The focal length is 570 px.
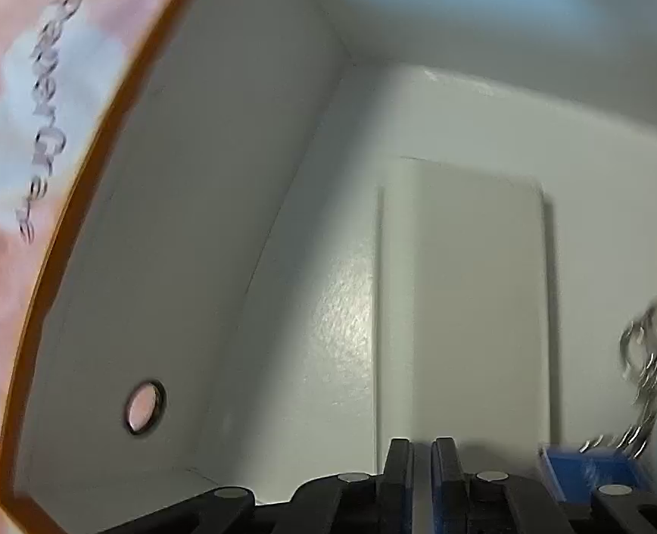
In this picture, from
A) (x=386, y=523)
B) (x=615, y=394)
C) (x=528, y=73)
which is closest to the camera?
(x=386, y=523)

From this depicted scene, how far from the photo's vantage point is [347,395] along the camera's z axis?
8.67 inches

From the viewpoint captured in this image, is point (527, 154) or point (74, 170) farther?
point (74, 170)

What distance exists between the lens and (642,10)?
13.6 cm

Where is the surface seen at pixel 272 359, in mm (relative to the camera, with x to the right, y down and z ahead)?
(-24, 38, 235)

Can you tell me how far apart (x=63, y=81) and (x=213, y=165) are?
0.187 metres

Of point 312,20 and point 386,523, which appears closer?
point 386,523

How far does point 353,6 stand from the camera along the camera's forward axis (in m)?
0.208

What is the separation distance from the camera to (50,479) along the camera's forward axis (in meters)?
0.162

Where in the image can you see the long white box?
[467, 297]

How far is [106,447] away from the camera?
18.7 cm

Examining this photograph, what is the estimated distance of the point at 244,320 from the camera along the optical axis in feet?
0.794

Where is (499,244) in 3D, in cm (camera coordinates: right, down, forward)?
(5.9, -0.8, 18.8)

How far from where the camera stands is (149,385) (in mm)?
202

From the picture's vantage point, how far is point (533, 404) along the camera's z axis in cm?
17.1

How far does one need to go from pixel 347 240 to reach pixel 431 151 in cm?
5.1

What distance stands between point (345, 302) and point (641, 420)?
12.4 centimetres

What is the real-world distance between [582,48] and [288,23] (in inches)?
4.31
